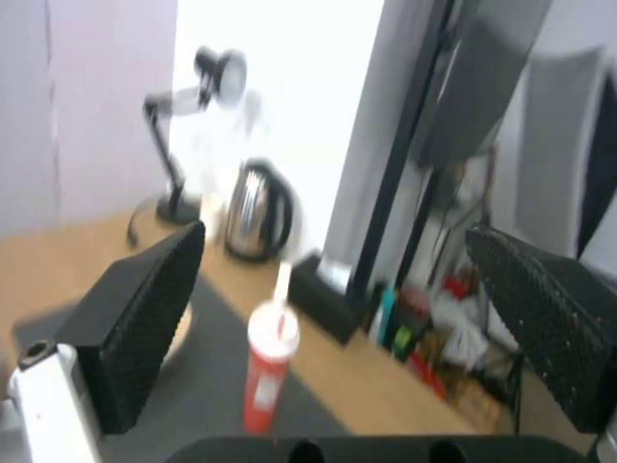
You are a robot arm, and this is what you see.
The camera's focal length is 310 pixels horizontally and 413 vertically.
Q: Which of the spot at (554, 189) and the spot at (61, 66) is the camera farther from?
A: the spot at (554, 189)
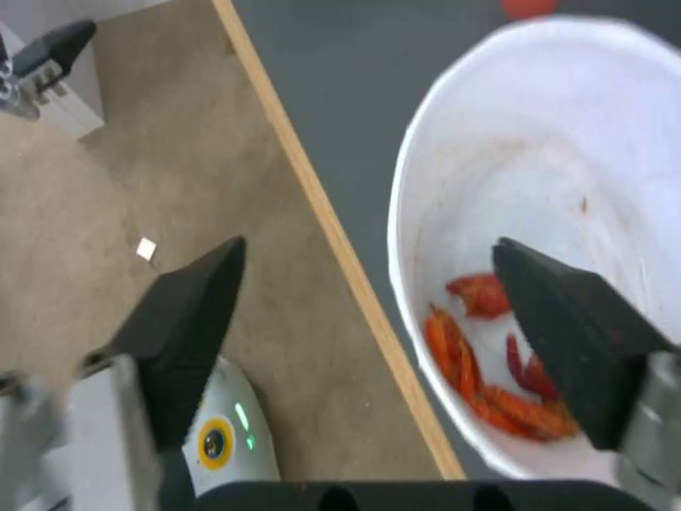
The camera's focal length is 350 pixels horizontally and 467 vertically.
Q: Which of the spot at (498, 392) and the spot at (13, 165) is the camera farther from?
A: the spot at (13, 165)
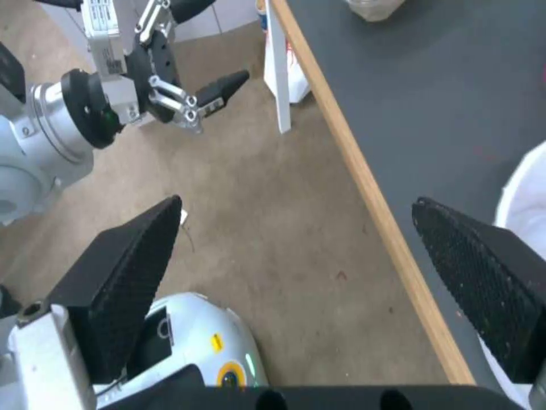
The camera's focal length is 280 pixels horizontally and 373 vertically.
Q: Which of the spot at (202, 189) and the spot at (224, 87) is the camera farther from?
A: the spot at (202, 189)
